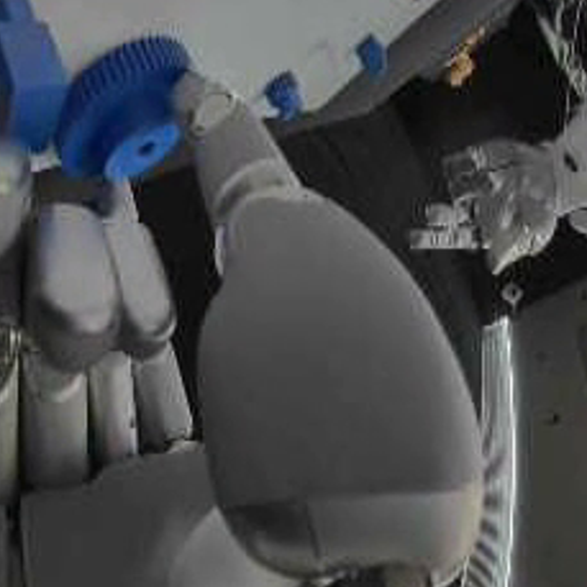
Operator: When you look at this picture and think about how far things are from the camera, which would you say is nearer, the spot at (x=321, y=73) or the blue block near (x=21, y=65)?
Robot: blue block near (x=21, y=65)
Operator: When you look at this picture and think about how far things are from the camera, which would you say is nearer, the spot at (x=326, y=155) or the spot at (x=296, y=57)?
Robot: spot at (x=296, y=57)
Operator: When you look at this picture and think about how far things are from the camera, which would you say is nearer, the spot at (x=283, y=19) or the spot at (x=73, y=129)?
Robot: spot at (x=73, y=129)
Operator: When you look at this picture and think about how far things are from the camera, which would you say is nearer, the spot at (x=134, y=165) or the spot at (x=242, y=70)?
Robot: spot at (x=134, y=165)
Operator: The spot at (x=326, y=155) to the blue block near (x=21, y=65), how far in cm?
Robot: 136.3
